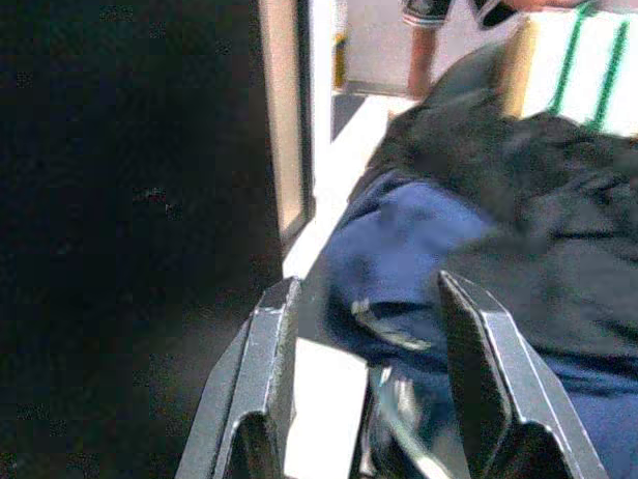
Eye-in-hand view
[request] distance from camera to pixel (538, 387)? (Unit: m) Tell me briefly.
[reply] In camera coordinates, pixel (538, 387) has a depth of 0.071 m.
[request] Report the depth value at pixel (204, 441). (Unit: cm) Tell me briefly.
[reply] Pixel (204, 441) sits 6.6 cm from the camera.
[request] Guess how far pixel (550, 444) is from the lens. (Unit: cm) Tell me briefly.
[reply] The z-distance from the camera to pixel (550, 444) is 6.4 cm.
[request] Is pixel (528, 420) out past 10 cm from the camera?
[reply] No.
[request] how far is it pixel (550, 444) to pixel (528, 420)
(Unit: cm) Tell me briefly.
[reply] A straight line from pixel (550, 444) to pixel (528, 420) would be 0.4 cm long.
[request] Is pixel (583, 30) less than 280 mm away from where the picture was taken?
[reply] No.
